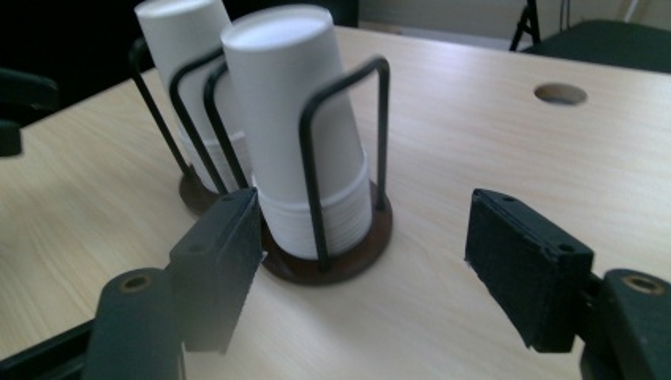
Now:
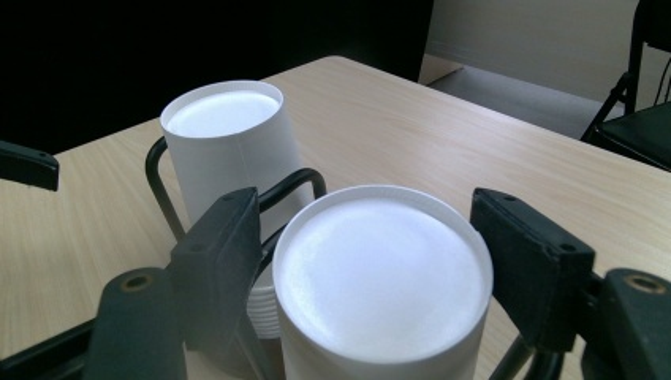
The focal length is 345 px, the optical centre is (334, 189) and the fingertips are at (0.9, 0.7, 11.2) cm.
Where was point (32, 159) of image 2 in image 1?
[34, 81]
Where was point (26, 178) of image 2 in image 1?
[30, 102]
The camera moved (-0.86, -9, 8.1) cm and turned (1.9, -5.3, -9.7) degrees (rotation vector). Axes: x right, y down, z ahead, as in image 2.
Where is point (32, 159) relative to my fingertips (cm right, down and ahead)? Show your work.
Same point in image 1: (34, 81)
Lens distortion: small
Corrected for the turn = (34, 81) rotated by (-1.9, 5.3, 9.7) degrees = (108, 58)
Disparity in y = 58 - 159 = -101 px
Pixels from centre = 58 - 189 = -131 px
Depth = (focal length * move down - pixels from centre * move ahead) / disparity = (345 * (-9) - (-131) * 8.1) / (-101) = (-3105 - (-1061.1)) / (-101) = -2043.9 / (-101) = 20.2 cm
Right of the camera: about -17.9 cm
Down from the camera: about -1.8 cm
Offset = (right, down, depth) - fingertips = (-17.9, -1.8, 20.2) - (0.9, 0.7, 11.2) = (-18.8, -2.5, 9.0) cm
Between the fingers? no
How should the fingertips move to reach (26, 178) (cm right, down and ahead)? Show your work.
Same point in image 1: (30, 102)
Lens distortion: small
Corrected for the turn = (30, 102) rotated by (-1.9, 5.3, 9.7) degrees = (101, 76)
Disparity in y = 76 - 178 = -102 px
Pixels from centre = 76 - 189 = -113 px
Depth = (focal length * move down - pixels from centre * move ahead) / disparity = (345 * (-9) - (-113) * 8.1) / (-102) = (-3105 - (-915.3)) / (-102) = -2189.7 / (-102) = 21.5 cm
Right of the camera: about -19.5 cm
Down from the camera: about -0.7 cm
Offset = (right, down, depth) - fingertips = (-19.5, -0.7, 21.5) - (0.9, 0.7, 11.2) = (-20.4, -1.4, 10.3) cm
Between the fingers? no
